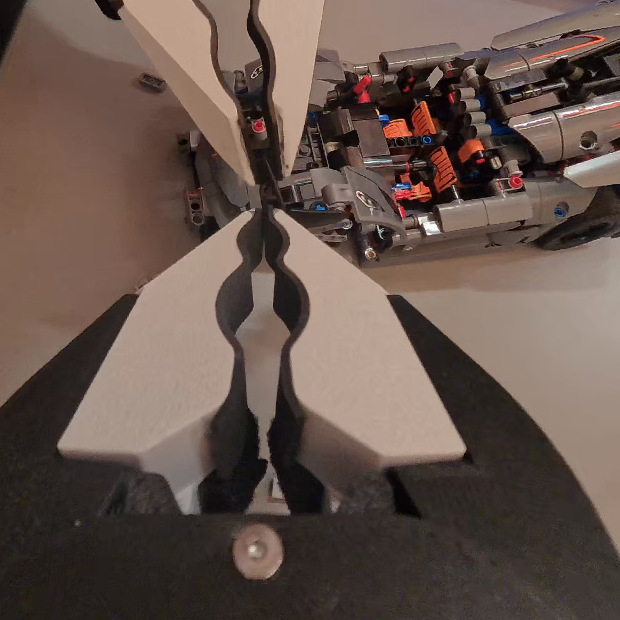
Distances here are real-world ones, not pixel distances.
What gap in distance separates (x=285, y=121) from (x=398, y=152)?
11.3 centimetres

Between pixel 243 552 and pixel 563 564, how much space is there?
0.039 meters

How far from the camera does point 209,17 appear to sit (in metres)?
0.112

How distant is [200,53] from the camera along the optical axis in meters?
0.115

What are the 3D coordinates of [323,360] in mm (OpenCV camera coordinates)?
(2, 8, 82)

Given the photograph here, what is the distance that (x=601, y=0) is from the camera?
14.65 inches

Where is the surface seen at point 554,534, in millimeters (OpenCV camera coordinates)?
(30, 28, 63)

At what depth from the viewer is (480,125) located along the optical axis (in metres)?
0.220

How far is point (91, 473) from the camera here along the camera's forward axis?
0.062m

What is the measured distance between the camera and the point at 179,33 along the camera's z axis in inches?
4.39

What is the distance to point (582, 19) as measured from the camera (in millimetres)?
229

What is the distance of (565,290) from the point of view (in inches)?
11.03

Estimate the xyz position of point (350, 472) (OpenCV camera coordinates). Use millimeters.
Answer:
(5, 25, 73)

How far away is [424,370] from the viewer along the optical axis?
0.082m
